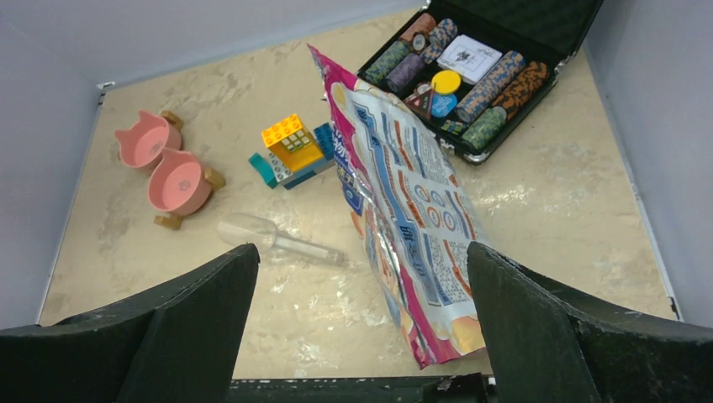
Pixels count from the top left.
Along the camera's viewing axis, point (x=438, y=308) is 0.292 meters out.
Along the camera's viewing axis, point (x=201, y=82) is 0.868 meters out.
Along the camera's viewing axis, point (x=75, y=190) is 0.876 meters out.
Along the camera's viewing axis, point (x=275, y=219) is 0.671 meters out.
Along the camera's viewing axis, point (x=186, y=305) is 0.089 meters out.
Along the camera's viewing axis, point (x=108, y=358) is 0.062 meters out.
